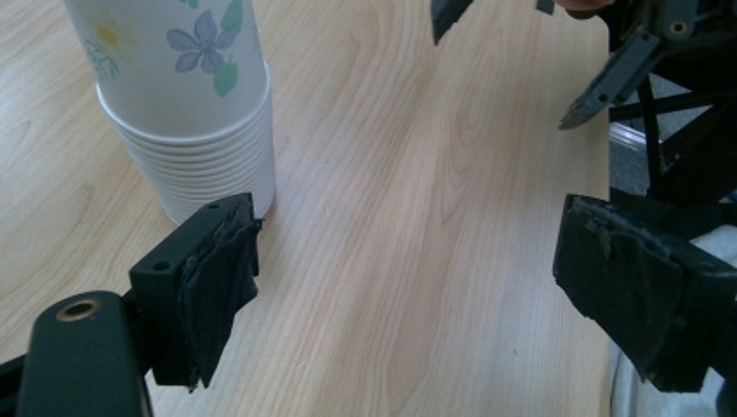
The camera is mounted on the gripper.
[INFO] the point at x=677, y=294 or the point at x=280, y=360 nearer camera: the point at x=677, y=294
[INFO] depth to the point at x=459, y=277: 25.2 cm
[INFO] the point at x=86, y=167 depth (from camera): 24.1 cm
